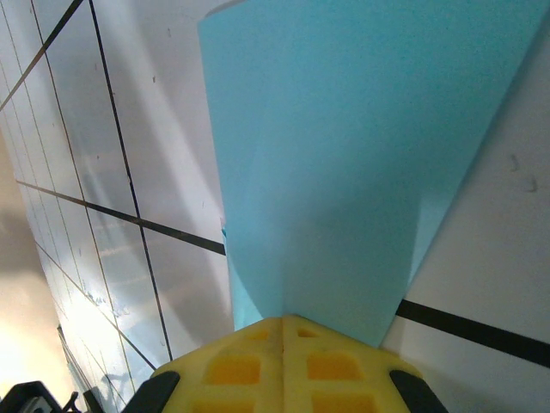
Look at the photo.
**Question:** How far does the paper at x=344, y=155 lie from the point of view of this shot?
**Answer:** Roughly 2.6 in from the viewpoint.

**Question:** Q: distance between the paper at x=344, y=155 and the spot at pixel x=109, y=146?
**Answer:** Roughly 5.5 in.

**Question:** Where along the depth axis is the spot at pixel x=30, y=397, counting from the camera?
**Answer:** Maybe 5.4 in.

**Question:** Is it more than 4 in from the camera to the spot at pixel x=386, y=352? Reply YES or NO.
**Answer:** NO

**Question:** What's the distance from my viewpoint to the spot at pixel x=95, y=262?
**Answer:** Maybe 10.1 in.

**Question:** How far is the spot at pixel x=109, y=146 from me, looking through this camera?
**Answer:** Roughly 6.5 in.

